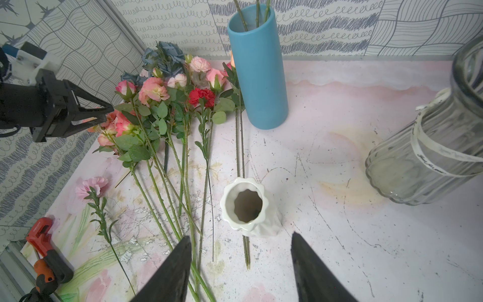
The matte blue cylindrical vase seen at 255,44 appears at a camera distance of two hundred forty-three millimetres.
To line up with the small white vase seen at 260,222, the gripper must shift right.
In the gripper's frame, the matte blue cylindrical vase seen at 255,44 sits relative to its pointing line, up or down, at one hundred three millimetres up.
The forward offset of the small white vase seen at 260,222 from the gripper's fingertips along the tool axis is fifty-four millimetres.
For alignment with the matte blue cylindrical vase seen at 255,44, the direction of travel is right.
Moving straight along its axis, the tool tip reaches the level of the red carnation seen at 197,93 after three hundred eighty-eight millimetres.
